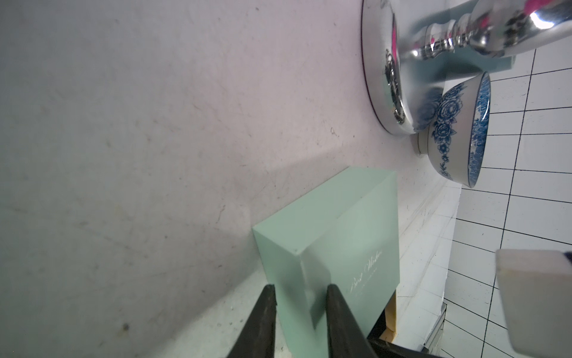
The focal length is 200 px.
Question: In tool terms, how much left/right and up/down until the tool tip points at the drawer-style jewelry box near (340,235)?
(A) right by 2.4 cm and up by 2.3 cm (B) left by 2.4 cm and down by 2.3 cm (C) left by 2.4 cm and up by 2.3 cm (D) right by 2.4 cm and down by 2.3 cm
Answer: (A)

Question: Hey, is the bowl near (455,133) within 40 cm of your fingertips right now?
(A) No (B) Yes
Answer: (B)

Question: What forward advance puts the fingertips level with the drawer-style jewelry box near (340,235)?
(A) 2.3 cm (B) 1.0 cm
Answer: (B)

